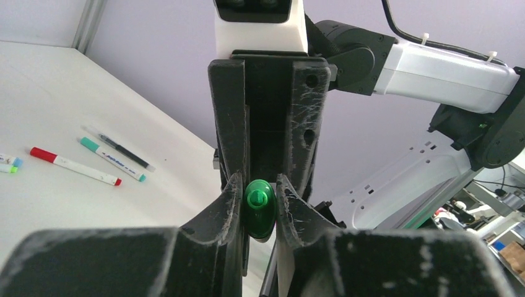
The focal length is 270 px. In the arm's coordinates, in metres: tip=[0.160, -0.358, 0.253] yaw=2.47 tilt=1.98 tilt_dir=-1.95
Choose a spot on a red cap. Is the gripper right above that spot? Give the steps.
Red cap: pixel (37, 151)
Spot straight below the gripper: below the picture
Offset right in the picture: about -0.231 m
Offset up in the picture: about 0.210 m
Picture right, in the arm's axes = (cos(yaw), sin(yaw)) = (cos(2.47), sin(2.47)) = (-0.783, 0.622)
Picture up, in the arm's axes = (-sin(yaw), cos(yaw)) = (-0.622, -0.783)
Move = offset right * picture right + offset up * picture up = -0.231 * (-0.783, 0.622) + 0.210 * (-0.622, -0.783) = (0.050, -0.308) m
Target = tip + move = (0.160, -0.358) + (0.050, -0.308) = (0.210, -0.666) m
Length of the move = sqrt(0.050^2 + (-0.308)^2) = 0.312 m
Lined up (within 0.02 m)? 0.312 >= 0.02, so no
